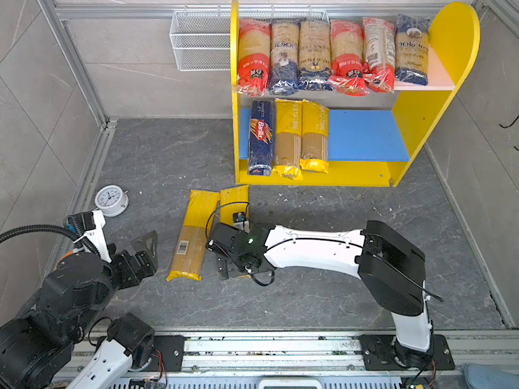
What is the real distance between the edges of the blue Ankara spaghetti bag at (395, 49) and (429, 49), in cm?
7.9
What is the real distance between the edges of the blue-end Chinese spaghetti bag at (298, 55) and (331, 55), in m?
0.075
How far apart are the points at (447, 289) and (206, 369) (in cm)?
62.9
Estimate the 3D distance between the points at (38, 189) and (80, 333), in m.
0.550
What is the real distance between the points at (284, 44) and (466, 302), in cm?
78.6
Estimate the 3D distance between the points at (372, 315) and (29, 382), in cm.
72.0
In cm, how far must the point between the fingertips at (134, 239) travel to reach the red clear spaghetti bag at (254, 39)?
52.4
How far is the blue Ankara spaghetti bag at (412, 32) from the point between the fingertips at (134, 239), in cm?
80.7
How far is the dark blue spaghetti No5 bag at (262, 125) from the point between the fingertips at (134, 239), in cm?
48.1
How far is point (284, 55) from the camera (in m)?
0.752
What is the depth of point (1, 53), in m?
0.761
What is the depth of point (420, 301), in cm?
47.9
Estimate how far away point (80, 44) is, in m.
1.038
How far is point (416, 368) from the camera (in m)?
0.658
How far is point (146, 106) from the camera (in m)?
1.234
